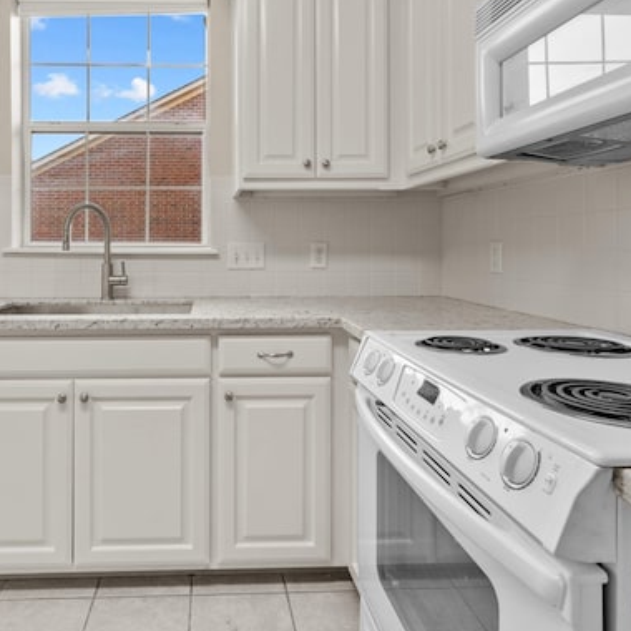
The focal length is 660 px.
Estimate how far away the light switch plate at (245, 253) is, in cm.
278.7
